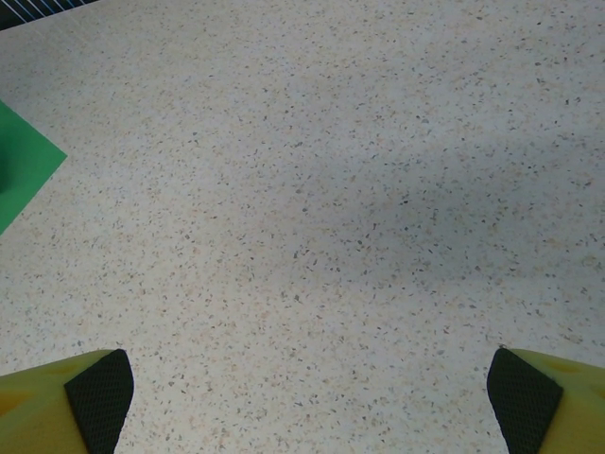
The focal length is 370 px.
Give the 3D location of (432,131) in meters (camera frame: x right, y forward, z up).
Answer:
(0.097, 0.277, 0.074)

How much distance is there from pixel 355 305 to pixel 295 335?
46 mm

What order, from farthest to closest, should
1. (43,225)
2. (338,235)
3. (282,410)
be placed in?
(43,225), (338,235), (282,410)

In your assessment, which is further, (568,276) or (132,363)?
(132,363)

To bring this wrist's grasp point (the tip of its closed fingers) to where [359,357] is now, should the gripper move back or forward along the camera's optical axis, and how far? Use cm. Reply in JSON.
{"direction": "forward", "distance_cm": 14.1}

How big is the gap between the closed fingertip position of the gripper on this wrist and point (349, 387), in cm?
15.3

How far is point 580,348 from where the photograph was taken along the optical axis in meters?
0.202

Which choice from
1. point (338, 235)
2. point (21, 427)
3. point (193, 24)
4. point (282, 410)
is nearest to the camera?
point (21, 427)

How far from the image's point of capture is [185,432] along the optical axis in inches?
9.81

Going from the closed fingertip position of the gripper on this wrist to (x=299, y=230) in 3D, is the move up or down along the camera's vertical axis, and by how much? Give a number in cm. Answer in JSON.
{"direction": "up", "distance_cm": 3.5}

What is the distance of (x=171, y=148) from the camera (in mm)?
353

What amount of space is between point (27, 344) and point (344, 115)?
33.5 cm

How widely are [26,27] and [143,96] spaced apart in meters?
0.303

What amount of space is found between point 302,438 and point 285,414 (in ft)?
0.055

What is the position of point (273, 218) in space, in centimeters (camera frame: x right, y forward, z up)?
(-2.4, 29.1, 1.0)

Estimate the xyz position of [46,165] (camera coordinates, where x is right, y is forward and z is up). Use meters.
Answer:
(-0.283, 0.403, 0.071)

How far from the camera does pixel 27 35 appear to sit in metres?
0.521

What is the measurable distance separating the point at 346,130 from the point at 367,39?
0.097 metres

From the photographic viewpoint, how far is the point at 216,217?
0.308m

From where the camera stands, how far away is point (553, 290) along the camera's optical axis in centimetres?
21.6

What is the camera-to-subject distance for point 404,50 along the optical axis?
313mm

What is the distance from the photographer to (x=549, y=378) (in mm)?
72

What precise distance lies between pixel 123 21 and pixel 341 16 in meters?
0.292

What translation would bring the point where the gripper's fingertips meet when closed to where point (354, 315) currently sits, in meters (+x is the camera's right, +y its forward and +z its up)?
(0.032, 0.152, -0.021)

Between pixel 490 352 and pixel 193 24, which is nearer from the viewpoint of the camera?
pixel 490 352

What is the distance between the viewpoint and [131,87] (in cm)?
40.6

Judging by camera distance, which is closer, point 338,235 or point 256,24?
point 338,235
